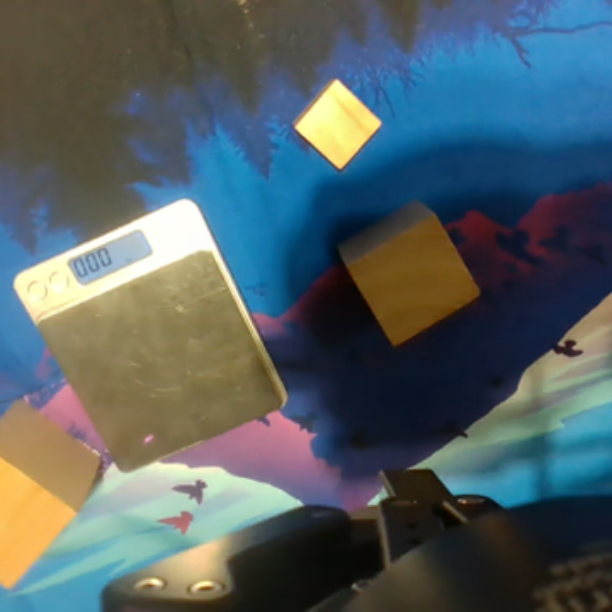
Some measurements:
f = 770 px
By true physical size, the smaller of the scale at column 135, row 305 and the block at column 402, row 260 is the block.
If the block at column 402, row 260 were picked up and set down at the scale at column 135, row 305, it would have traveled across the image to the left.
